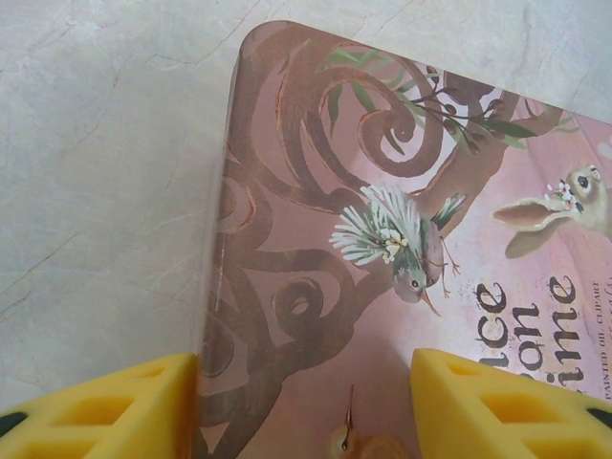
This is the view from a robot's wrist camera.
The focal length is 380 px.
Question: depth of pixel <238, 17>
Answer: 19.5 cm.

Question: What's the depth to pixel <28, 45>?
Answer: 15.8 cm.

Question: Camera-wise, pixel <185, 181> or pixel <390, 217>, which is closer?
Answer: Pixel <390, 217>.

